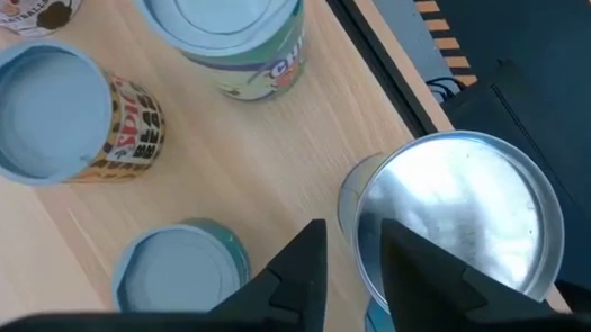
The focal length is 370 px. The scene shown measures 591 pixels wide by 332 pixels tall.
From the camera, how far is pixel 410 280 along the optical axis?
3.03 inches

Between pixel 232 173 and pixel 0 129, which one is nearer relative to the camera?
pixel 0 129

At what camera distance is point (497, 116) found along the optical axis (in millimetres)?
611

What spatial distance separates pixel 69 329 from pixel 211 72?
14.5cm

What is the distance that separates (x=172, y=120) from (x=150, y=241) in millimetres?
73

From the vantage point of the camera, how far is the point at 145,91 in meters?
0.216

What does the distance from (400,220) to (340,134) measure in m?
0.104

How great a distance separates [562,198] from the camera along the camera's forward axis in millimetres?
595

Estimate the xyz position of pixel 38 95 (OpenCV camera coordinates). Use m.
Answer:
(-0.117, -0.032, 0.172)

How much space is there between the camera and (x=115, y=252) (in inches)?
8.65

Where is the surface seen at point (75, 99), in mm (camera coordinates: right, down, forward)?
(-99, -30, 170)

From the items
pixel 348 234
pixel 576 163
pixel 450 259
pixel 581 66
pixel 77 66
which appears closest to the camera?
pixel 450 259

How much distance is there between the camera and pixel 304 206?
0.214 m

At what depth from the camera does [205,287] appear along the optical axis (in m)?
0.188

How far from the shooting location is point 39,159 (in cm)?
17.0

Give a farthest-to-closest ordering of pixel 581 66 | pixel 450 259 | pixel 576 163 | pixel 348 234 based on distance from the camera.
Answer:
pixel 581 66, pixel 576 163, pixel 348 234, pixel 450 259

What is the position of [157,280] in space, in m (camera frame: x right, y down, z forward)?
(-0.071, 0.059, 0.190)

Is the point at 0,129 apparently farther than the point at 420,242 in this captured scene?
Yes

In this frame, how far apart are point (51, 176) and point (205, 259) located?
7.9cm

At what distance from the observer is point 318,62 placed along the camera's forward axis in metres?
0.217

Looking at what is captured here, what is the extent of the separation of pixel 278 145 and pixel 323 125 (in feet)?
0.095

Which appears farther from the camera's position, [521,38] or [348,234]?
[521,38]

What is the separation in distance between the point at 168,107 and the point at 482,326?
0.683 feet
